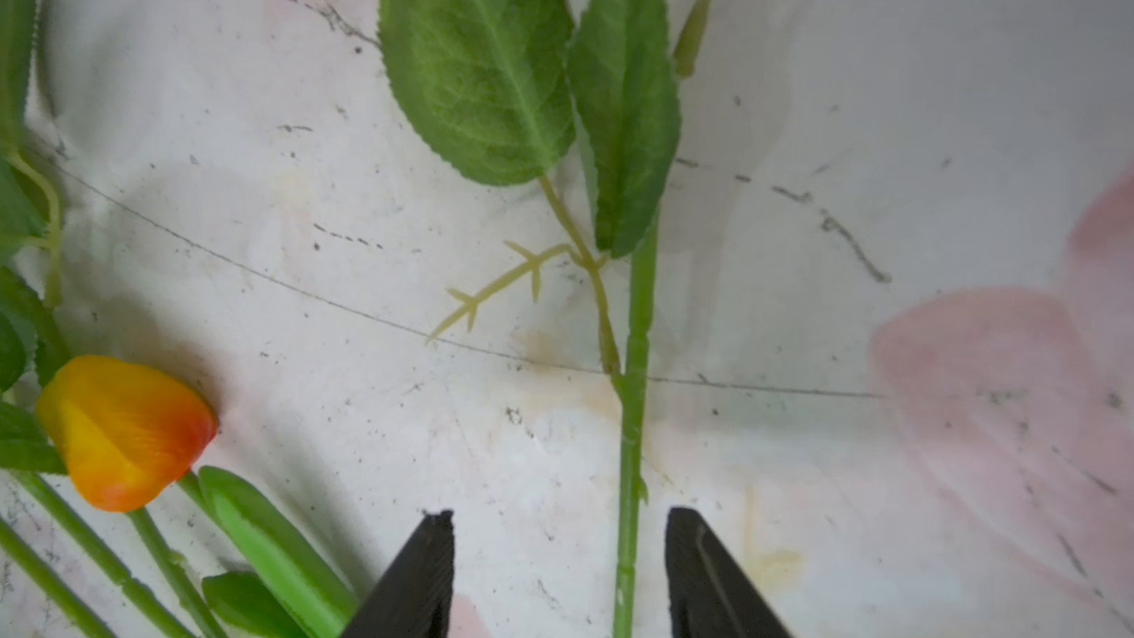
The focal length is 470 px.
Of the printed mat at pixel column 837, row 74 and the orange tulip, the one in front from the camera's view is the printed mat.
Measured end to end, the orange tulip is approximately 0.04 m.
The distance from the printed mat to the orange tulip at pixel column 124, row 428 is 0.20 m.
